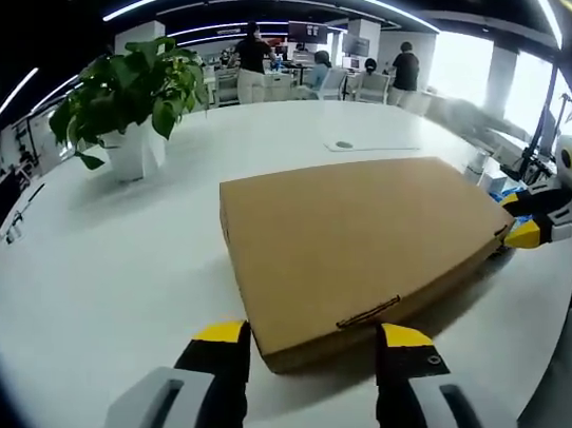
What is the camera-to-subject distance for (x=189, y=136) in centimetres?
59.2

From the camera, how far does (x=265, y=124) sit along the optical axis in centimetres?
63.2

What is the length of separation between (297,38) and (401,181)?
10.397 feet

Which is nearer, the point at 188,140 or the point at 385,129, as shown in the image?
the point at 188,140

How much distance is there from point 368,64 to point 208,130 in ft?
9.237

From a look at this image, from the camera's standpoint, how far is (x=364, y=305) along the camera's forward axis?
102 millimetres

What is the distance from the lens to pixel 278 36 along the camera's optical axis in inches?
184.42

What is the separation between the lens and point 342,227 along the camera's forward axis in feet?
0.476

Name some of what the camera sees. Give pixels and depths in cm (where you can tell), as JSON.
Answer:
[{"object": "white desk", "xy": [103, 274]}, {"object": "shoe box", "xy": [359, 245], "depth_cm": 13.3}]

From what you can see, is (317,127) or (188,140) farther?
(317,127)

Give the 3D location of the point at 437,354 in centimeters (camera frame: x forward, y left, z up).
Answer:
(6.2, -6.0, -5.8)

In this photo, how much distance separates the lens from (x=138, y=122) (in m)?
0.329

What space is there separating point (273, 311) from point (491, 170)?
31.46 inches

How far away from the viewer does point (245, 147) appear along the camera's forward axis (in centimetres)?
50.1

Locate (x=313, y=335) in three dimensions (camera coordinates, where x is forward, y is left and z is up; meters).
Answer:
(0.091, -0.012, -0.056)

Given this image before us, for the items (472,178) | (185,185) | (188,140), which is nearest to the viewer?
(472,178)

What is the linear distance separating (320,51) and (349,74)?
687mm

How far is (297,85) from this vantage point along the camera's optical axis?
261.3cm
